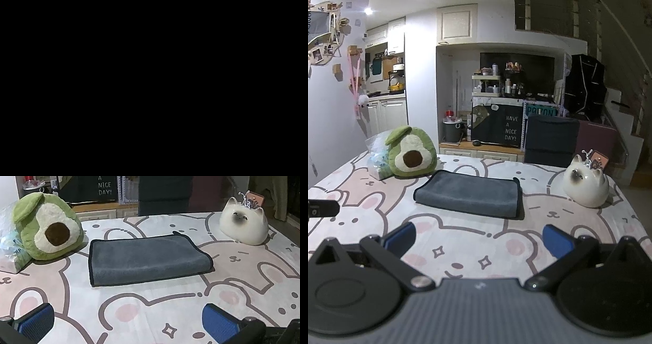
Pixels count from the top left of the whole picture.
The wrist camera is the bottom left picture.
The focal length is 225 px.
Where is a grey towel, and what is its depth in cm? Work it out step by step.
Position in the image: (147, 260)
Endpoints: (88, 265), (204, 252)
Size in the image = √((204 - 88)² + (265 - 252)²) = 117 px
True size ≈ 29.7 cm
Distance from the camera = focal length · true size / size in the image = 225 · 29.7 / 117 = 57.1 cm
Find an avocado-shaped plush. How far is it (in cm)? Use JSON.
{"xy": [48, 228], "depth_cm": 55.4}
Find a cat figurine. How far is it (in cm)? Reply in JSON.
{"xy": [244, 224], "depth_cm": 62.3}
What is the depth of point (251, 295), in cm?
45.2
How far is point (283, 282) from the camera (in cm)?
47.9
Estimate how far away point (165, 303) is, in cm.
45.0
